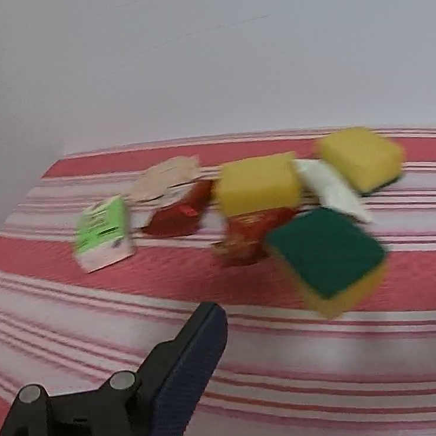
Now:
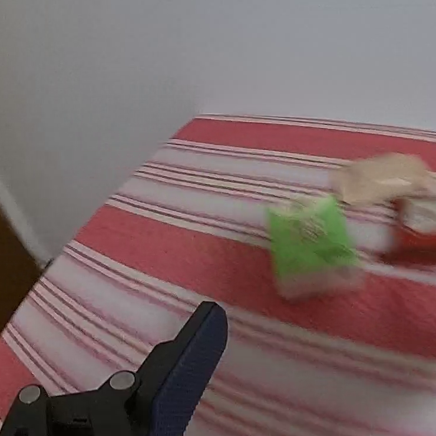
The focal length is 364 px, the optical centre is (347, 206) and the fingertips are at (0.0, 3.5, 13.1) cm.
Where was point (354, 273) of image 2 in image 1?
[124, 246]
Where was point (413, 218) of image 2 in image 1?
[167, 200]
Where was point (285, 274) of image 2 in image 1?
[81, 253]
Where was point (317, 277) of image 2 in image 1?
[101, 252]
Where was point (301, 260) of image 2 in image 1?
[88, 242]
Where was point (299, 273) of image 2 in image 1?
[88, 251]
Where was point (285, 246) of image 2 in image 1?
[81, 234]
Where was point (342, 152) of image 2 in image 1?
[151, 164]
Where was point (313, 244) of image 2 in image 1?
[96, 229]
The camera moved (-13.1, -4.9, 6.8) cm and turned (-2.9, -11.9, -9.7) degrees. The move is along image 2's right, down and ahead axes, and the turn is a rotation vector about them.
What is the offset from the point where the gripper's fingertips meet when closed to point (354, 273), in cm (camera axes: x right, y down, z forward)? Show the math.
Match in image 1: (124, 246)
Lens distortion: too large to triangulate
Depth ≈ 21.7 cm
Right of the camera = (x − centre x) × depth / focal length = (354 − 347) × 21.7 / 364 = 0.4 cm
Down from the camera = (y − centre y) × depth / focal length = (273 − 206) × 21.7 / 364 = 4.0 cm
Offset = (right, down, depth) − fingertips = (0.4, 4.0, 21.7) − (0.0, 3.5, 13.1) = (0.4, 0.5, 8.6) cm
Between the fingers? no
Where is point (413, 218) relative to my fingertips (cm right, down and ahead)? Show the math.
Match in image 1: (167, 200)
Lens distortion: too large to triangulate
Depth ≈ 23.6 cm
Right of the camera = (x − centre x) × depth / focal length = (413 − 347) × 23.6 / 364 = 4.3 cm
Down from the camera = (y − centre y) × depth / focal length = (218 − 206) × 23.6 / 364 = 0.8 cm
Offset = (right, down, depth) − fingertips = (4.3, 0.8, 23.6) − (0.0, 3.5, 13.1) = (4.3, -2.7, 10.5) cm
Between the fingers? no
